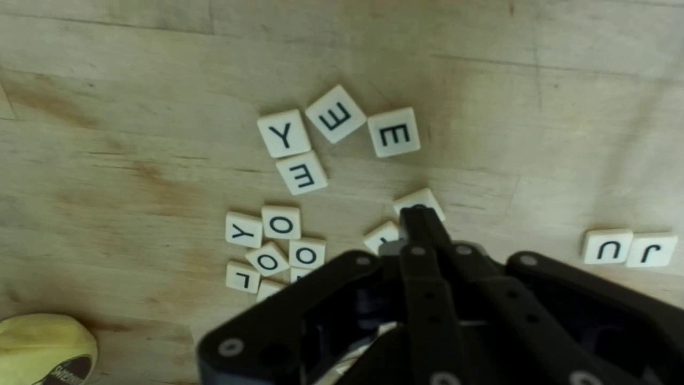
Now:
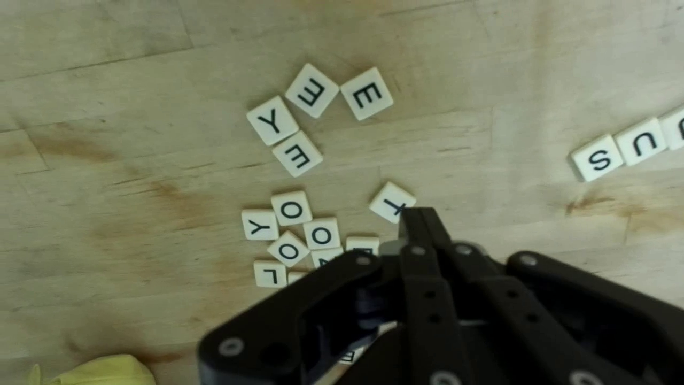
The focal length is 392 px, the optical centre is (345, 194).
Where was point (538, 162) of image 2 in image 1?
[547, 239]
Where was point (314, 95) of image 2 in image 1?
[337, 120]
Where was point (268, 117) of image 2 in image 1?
[280, 130]
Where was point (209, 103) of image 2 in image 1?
[218, 97]
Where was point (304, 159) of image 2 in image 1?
[308, 180]
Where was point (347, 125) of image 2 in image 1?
[363, 157]
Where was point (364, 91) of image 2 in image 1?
[393, 129]
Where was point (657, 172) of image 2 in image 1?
[657, 274]
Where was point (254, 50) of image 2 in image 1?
[283, 55]
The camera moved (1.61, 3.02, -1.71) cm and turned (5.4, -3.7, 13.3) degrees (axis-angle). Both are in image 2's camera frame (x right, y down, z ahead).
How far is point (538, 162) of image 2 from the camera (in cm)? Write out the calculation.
Same point in image 1: (547, 239)
Lens distortion: small
Without the rotation = (547, 239) rotated by (-5.4, 3.7, -13.3) degrees = (592, 226)
Shift in y = 226 - 162 = 64 px
Pixels from centre = 226 - 194 = 32 px
Depth = (focal length * move down - pixels from centre * move ahead) / shift = (392 * 3.02 - 32 * (-1.71)) / 64 = (1183.84 - (-54.72)) / 64 = 1238.56 / 64 = 19.4 cm
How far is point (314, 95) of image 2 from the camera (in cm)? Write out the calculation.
Same point in image 1: (337, 120)
Lens distortion: small
Without the rotation = (337, 120) rotated by (-5.4, 3.7, -13.3) degrees = (350, 158)
Shift in y = 158 - 95 = 63 px
Pixels from centre = 158 - 194 = -36 px
Depth = (focal length * move down - pixels from centre * move ahead) / shift = (392 * 3.02 - (-36) * (-1.71)) / 63 = (1183.84 - 61.56) / 63 = 1122.28 / 63 = 17.8 cm
